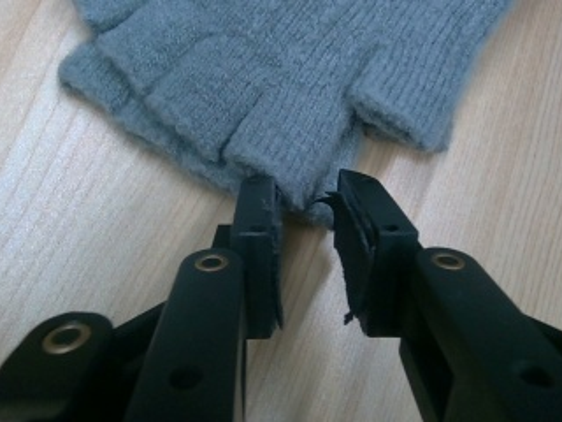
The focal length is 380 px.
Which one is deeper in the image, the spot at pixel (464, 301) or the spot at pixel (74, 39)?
the spot at pixel (74, 39)
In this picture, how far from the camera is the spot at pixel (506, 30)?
approx. 148 millimetres
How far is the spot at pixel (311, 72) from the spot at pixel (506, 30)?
approx. 89 millimetres
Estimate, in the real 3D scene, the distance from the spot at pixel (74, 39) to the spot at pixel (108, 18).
approx. 13 millimetres
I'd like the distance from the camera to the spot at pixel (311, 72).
approx. 118 millimetres
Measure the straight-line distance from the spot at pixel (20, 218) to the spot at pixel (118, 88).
approx. 45 millimetres
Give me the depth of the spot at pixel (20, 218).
approx. 104 millimetres
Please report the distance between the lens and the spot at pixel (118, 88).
approx. 111 millimetres
